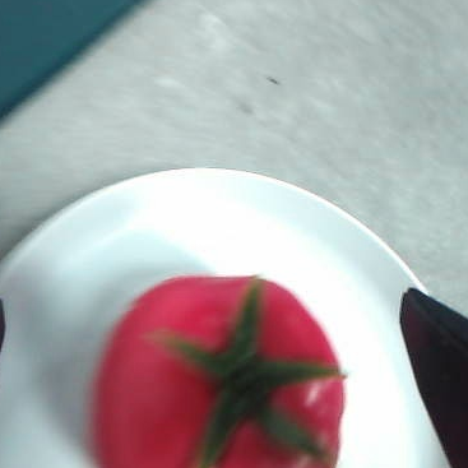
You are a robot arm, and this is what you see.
**Tell me the horizontal and vertical moves to align the end effector with the tomato at (222, 385). Answer in cm. Format: JSON Count right and down as positive.**
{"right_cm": 0.4, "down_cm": 3.7}

**Robot self-check: advance 3 cm in gripper direction; still short of the tomato at (222, 385)? Format: JSON**
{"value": false}

**Please report the distance between the fingertips and the plate at (80, 256). Answer in cm. Format: JSON**
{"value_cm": 11.5}

